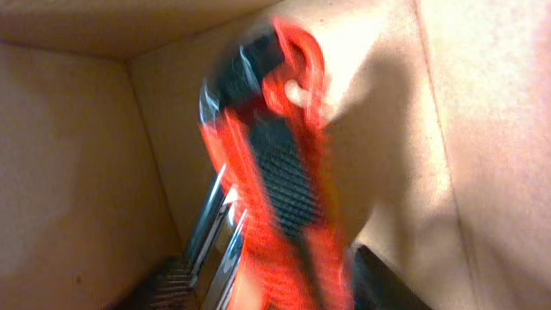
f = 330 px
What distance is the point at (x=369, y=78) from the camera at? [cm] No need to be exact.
Close to 13 cm.
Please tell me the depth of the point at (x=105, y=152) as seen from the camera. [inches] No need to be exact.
The depth is 5 in.
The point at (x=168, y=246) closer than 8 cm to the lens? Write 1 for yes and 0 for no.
0
